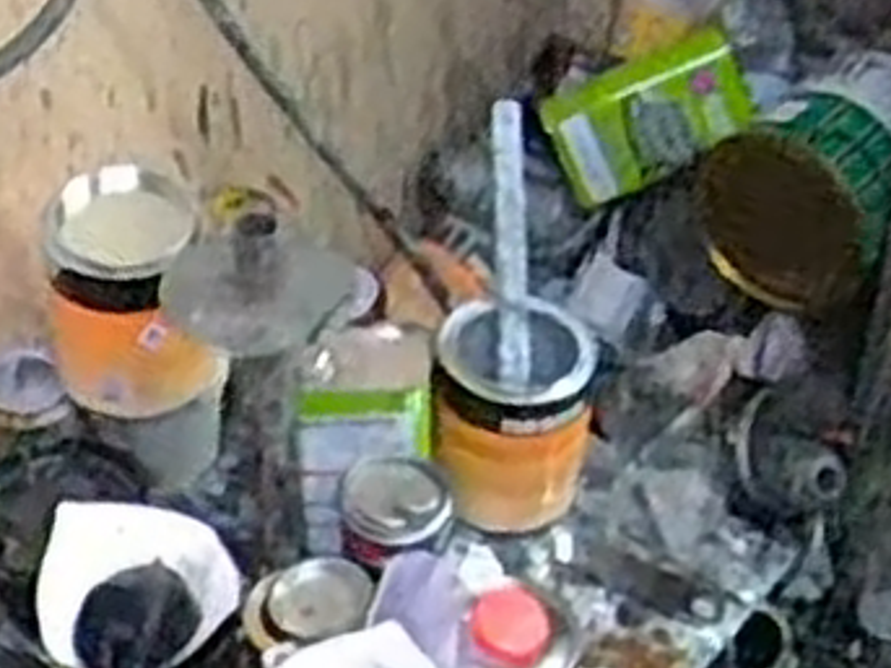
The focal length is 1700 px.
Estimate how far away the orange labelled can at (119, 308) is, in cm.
114.8
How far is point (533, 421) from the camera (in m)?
1.151
